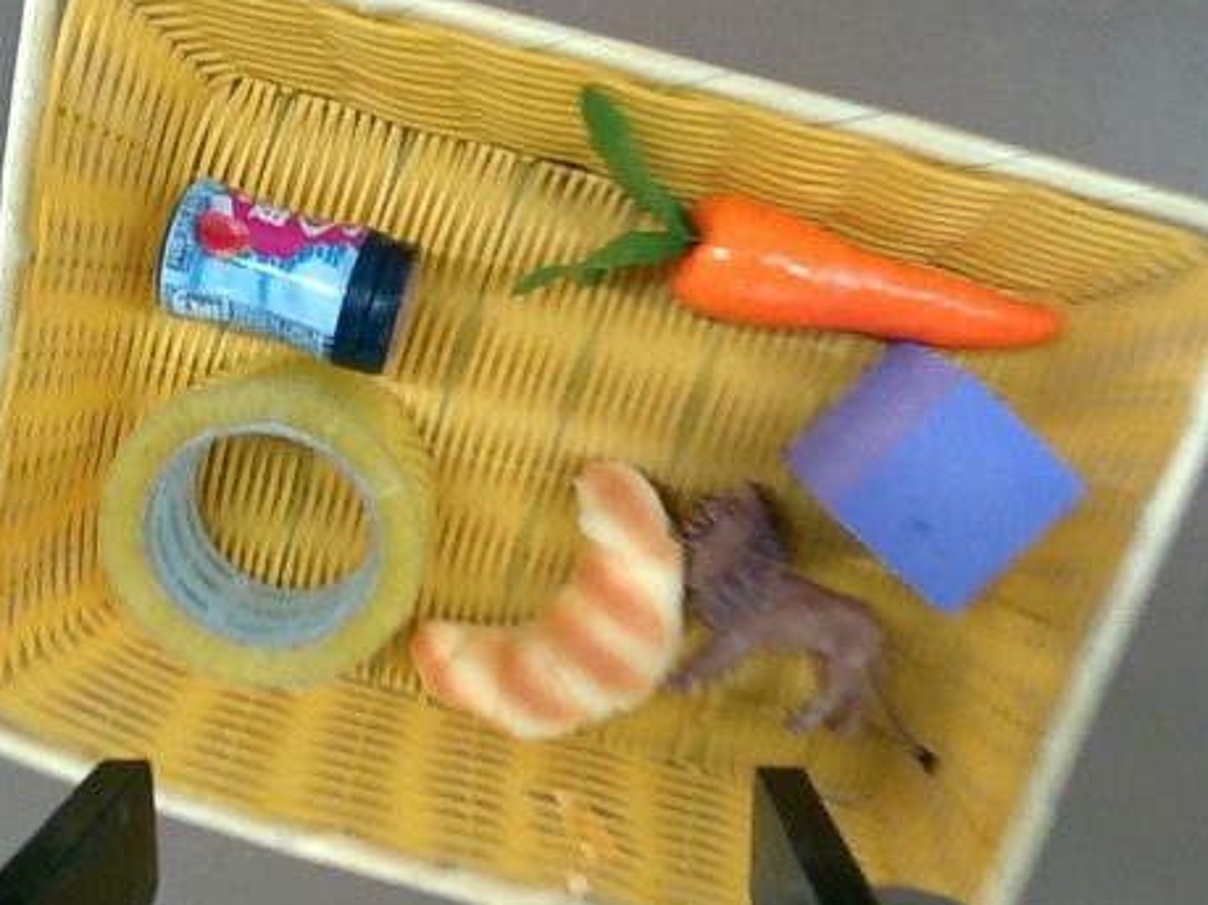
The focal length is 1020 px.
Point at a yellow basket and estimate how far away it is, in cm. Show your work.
Pixel: (409, 114)
Opposite edges: (456, 896), (678, 59)
Size in pixels = √((678 - 456)² + (896 - 59)²) = 866 px
Real size ≈ 29.0 cm
Depth = focal length · real size / size in pixels = 1020 · 29.0 / 866 = 34.2 cm
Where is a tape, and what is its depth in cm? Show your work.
Pixel: (240, 627)
Opposite edges: (101, 524), (430, 524)
Size in pixels = 430 - 101 = 329 px
Real size ≈ 11.1 cm
Depth = focal length · real size / size in pixels = 1020 · 11.1 / 329 = 34.4 cm
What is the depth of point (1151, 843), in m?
0.421
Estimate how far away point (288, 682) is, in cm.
35.8
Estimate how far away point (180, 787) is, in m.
0.361
